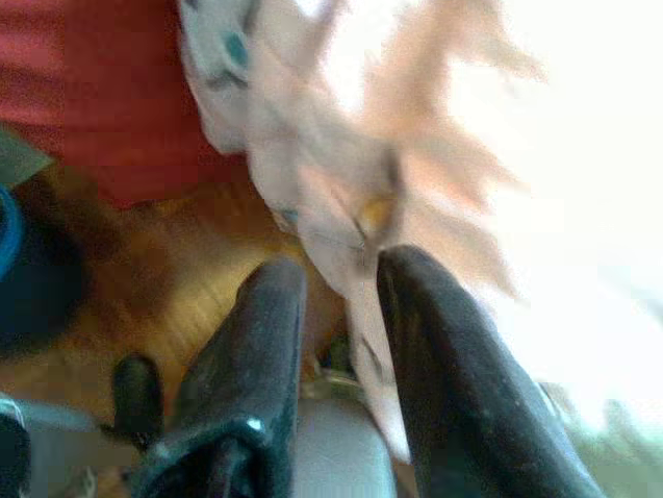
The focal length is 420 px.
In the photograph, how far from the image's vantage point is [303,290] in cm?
8.8

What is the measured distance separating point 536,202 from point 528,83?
45 mm

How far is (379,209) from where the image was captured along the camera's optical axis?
0.754 feet

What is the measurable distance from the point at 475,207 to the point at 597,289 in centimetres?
5.7

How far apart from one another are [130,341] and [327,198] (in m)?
0.565

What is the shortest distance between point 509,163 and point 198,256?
0.614 meters

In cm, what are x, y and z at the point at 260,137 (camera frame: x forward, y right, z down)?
(28.6, -4.9, -7.7)

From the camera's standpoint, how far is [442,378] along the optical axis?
6.2cm

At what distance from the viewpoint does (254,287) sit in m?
0.081

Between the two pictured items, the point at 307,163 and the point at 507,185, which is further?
the point at 307,163

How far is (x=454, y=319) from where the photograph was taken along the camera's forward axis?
0.068m

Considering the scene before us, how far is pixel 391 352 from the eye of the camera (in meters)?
0.098

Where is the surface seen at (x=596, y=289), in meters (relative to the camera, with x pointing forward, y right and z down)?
(0.163, 0.103, 0.016)

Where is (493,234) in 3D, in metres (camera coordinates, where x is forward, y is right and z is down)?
(0.165, 0.064, -0.005)

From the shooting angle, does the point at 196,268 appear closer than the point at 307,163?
No

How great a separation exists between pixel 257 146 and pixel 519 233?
197 millimetres

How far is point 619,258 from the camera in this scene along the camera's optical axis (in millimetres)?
160

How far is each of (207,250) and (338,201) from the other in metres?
0.487

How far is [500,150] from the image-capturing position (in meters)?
0.161

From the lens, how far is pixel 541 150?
6.17 inches

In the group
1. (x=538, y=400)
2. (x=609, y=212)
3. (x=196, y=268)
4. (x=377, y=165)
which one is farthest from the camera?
(x=196, y=268)

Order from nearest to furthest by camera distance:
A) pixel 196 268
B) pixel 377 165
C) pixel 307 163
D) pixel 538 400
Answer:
pixel 538 400 → pixel 377 165 → pixel 307 163 → pixel 196 268
